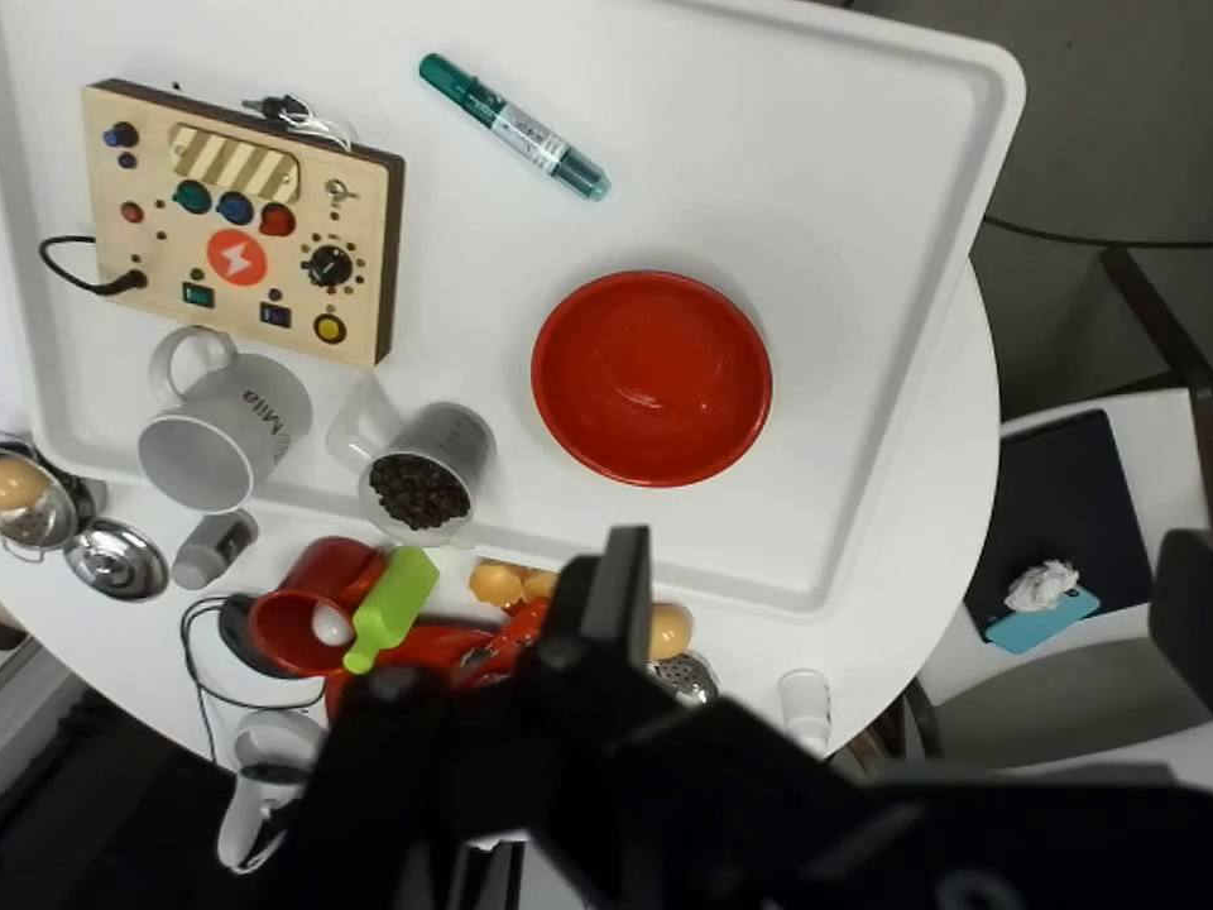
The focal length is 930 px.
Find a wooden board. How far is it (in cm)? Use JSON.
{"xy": [197, 156], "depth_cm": 58.6}
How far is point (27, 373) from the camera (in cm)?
69.1
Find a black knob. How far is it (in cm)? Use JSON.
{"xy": [332, 263], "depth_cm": 61.5}
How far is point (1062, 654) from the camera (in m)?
1.25
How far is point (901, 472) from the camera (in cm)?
70.2
